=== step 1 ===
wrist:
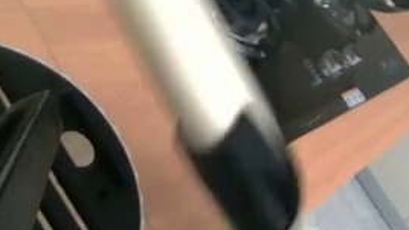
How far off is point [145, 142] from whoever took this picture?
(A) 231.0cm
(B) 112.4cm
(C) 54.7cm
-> C
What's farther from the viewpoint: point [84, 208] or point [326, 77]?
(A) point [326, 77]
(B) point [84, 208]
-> A
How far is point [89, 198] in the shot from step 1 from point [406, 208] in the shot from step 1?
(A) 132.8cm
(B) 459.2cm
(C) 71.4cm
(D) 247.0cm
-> D
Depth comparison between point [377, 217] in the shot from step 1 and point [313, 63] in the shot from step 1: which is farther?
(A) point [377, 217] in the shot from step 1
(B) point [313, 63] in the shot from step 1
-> A
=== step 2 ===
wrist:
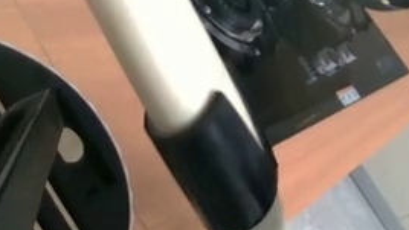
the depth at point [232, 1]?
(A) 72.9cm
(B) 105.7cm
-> A
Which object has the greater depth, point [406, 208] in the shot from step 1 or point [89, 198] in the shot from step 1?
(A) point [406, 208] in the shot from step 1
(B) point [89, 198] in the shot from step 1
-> A
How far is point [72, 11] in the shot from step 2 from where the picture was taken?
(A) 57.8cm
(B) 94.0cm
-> A
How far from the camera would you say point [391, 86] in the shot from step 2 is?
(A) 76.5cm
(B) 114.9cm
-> B
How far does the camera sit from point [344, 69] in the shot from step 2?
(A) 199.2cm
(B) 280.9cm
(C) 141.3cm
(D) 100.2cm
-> D
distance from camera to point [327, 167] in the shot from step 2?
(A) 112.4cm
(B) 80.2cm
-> B
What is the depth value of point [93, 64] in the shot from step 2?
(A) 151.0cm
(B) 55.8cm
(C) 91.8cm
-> B
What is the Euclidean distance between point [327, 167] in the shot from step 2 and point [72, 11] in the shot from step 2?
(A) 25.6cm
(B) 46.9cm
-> B
